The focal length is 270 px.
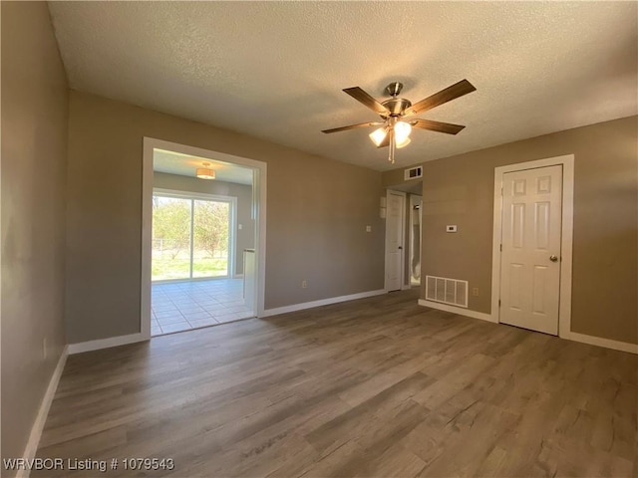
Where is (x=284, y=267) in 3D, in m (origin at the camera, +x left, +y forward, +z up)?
(0.51, 3.95, -0.42)

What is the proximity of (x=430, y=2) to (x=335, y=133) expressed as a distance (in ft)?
6.27

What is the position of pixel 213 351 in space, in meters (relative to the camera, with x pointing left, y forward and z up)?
(1.03, 2.61, -1.10)

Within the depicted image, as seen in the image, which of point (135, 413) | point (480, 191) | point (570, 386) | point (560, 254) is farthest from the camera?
point (480, 191)

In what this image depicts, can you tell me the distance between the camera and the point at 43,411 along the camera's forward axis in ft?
5.21

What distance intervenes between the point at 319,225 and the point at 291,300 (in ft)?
4.13

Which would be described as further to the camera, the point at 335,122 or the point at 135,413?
the point at 335,122

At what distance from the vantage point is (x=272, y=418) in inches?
65.4

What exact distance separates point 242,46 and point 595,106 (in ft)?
10.6

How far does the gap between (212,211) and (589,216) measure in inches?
272

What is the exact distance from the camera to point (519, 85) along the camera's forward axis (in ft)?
7.18

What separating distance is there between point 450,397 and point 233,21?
2.89 metres

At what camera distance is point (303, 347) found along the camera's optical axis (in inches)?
107

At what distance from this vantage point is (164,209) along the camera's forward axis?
6.13 metres

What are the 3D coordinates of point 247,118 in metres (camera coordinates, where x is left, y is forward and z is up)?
(0.79, 2.95, 1.34)

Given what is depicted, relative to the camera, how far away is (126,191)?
2.71 meters

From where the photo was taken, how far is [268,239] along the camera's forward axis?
12.4 feet

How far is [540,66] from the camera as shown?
195cm

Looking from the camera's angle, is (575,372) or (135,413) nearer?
(135,413)

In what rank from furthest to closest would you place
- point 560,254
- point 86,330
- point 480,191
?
point 480,191, point 560,254, point 86,330

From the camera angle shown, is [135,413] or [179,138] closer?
[135,413]

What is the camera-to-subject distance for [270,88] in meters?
2.32

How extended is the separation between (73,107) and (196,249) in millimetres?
4411
